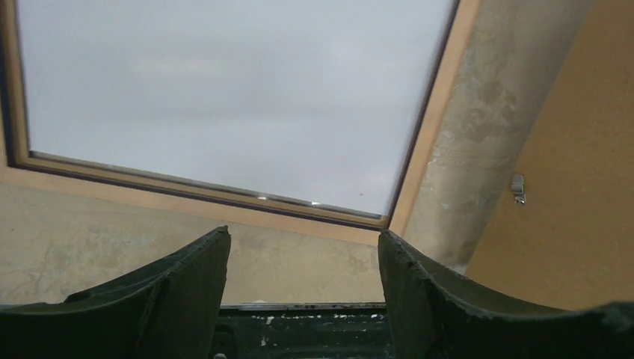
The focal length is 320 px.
### please estimate depth for the surface at (x=336, y=54)
[cm]
24.7

### Find the distance between the surface at (x=205, y=259) and the camera. [cm]
11.2

### Give me the range from the camera to the surface at (x=164, y=35). [cm]
23.6

### The surface at (x=14, y=164): less than 16 cm from camera? Reply YES or NO.
NO

